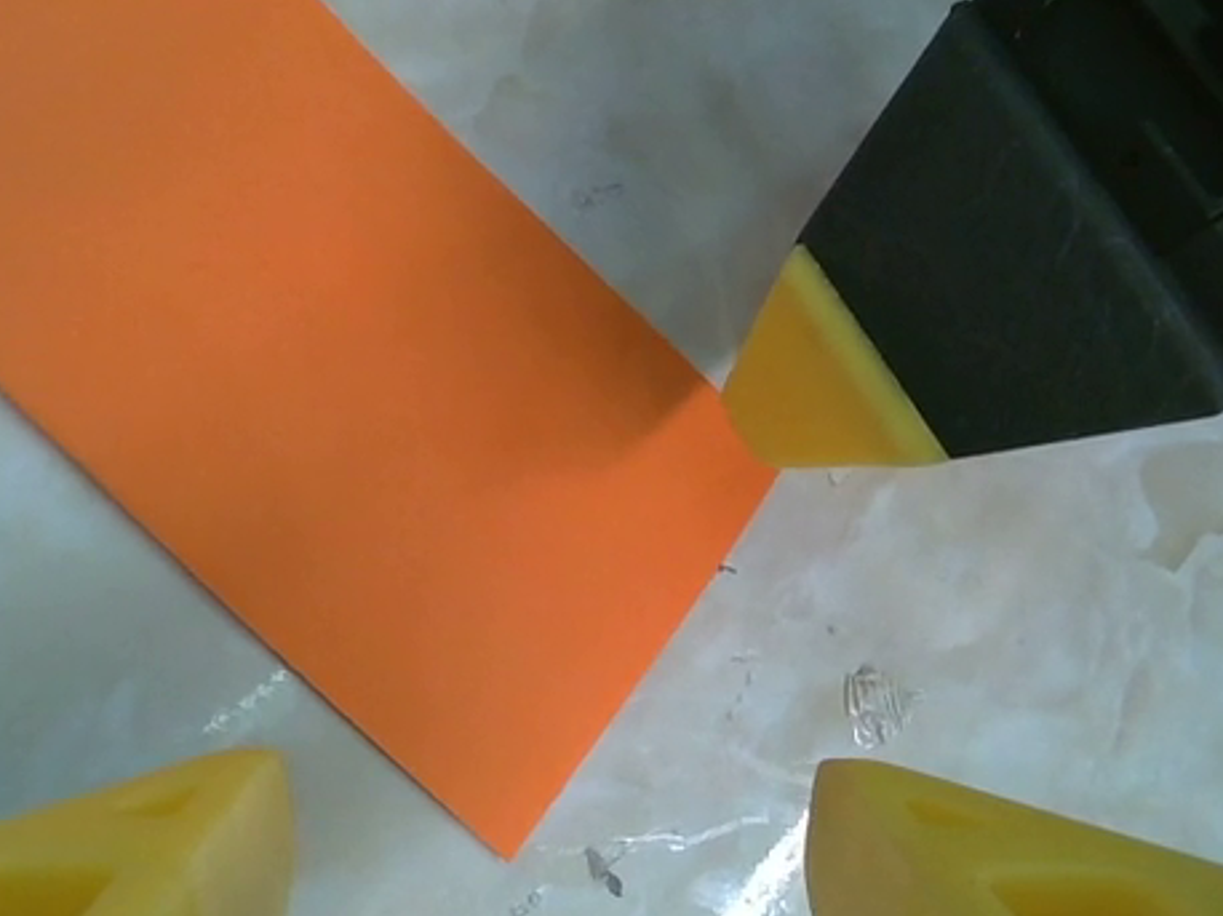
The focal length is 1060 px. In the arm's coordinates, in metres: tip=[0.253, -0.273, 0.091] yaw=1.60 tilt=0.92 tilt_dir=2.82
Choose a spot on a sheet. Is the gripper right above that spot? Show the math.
Sheet: at (244, 284)
Where the gripper would land: (341, 822)
Error right in the image: about -0.025 m
Error up in the image: about 0.087 m
Image right, in the arm's axes = (cos(yaw), sin(yaw)) = (cos(1.60), sin(1.60)) = (-0.029, 1.000)
Image up, in the arm's axes = (-sin(yaw), cos(yaw)) = (-1.000, -0.029)
Move = error right * image right + error up * image up = -0.025 * (-0.029, 1.000) + 0.087 * (-1.000, -0.029) = (-0.086, -0.028) m
New position = tip + move = (0.253, -0.273) + (-0.086, -0.028) = (0.167, -0.301) m
Length of the move = sqrt((-0.086)^2 + (-0.028)^2) = 0.090 m
Lined up (within 0.02 m)? 0.090 >= 0.02, so no
